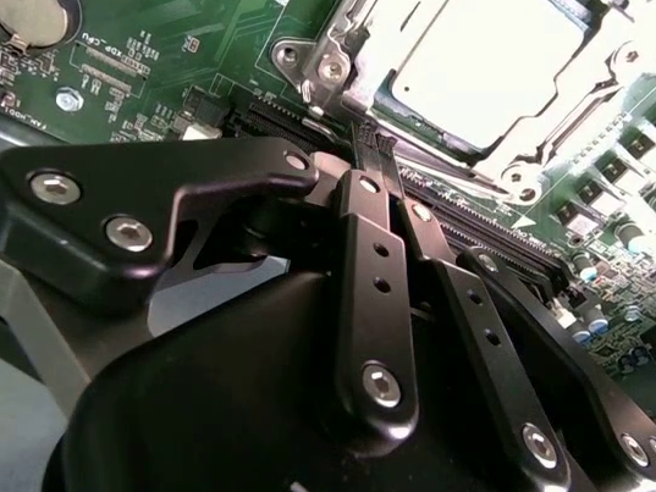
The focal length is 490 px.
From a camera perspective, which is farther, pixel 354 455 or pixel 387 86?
pixel 387 86

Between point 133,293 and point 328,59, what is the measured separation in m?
0.089

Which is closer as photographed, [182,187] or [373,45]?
[182,187]

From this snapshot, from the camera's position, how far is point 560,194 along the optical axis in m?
0.168

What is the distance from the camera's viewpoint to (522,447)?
71 millimetres

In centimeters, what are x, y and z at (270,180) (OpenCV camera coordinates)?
(-1.3, -1.5, 10.7)

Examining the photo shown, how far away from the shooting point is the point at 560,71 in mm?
134

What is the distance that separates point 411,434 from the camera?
73 mm

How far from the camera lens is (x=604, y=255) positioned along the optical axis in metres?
0.186

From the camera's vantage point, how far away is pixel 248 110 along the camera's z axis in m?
0.143

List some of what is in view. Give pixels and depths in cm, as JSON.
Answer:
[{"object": "thin silver cpu cover", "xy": [360, 7], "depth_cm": 12.4}, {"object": "green circuit board", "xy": [183, 7], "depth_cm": 13.0}, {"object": "flat square silvery cpu", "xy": [496, 51], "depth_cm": 13.0}]

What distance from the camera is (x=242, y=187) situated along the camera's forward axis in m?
0.101

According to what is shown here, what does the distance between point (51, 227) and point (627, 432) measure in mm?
105

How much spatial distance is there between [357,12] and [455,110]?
0.131 ft

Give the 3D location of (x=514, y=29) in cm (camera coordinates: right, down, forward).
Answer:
(5.0, -5.8, 12.6)

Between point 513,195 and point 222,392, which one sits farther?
point 513,195

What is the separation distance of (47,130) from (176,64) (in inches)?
2.01

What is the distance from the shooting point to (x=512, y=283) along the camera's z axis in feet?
0.410
